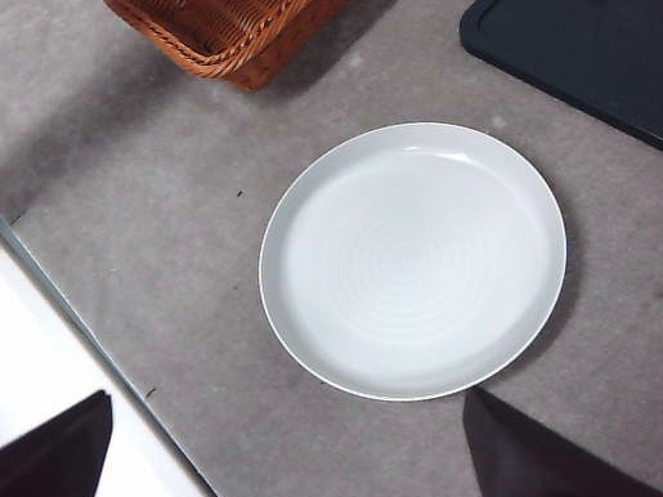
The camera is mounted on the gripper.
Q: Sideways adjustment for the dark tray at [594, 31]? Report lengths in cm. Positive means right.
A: 20.2
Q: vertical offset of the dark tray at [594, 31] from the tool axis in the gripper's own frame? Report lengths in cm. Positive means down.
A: -7.8
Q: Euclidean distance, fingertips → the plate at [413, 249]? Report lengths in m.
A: 0.264
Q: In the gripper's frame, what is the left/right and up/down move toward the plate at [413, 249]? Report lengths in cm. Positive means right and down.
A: 8.0, 5.1
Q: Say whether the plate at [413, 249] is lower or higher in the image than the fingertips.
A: higher
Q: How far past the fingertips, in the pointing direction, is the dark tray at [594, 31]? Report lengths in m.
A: 0.312
